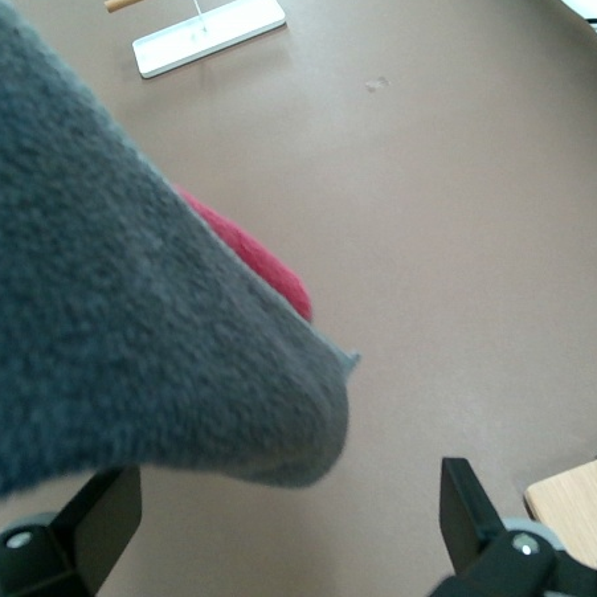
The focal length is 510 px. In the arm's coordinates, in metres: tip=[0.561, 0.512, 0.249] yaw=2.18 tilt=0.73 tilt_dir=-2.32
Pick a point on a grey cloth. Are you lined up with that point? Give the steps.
Grey cloth: at (85, 332)
Going straight down, the gripper lands at: (295, 467)
Offset right in the picture ≈ -0.015 m
Offset up in the picture ≈ -0.001 m
Picture right, in the arm's axes = (cos(yaw), sin(yaw)) = (cos(2.18), sin(2.18)) = (-0.572, 0.820)
Picture up, in the arm's axes = (-sin(yaw), cos(yaw)) = (-0.820, -0.572)
Move = offset right × picture right + offset up × picture up = -0.015 × (-0.572, 0.820) + (-0.001) × (-0.820, -0.572) = (0.009, -0.012) m
Goal = tip + move = (0.561, 0.512) + (0.009, -0.012) = (0.570, 0.500) m
Distance to move = √(0.009² + (-0.012)²) = 0.015 m
Lined up (within 0.02 m)? 0.015 < 0.02, so yes
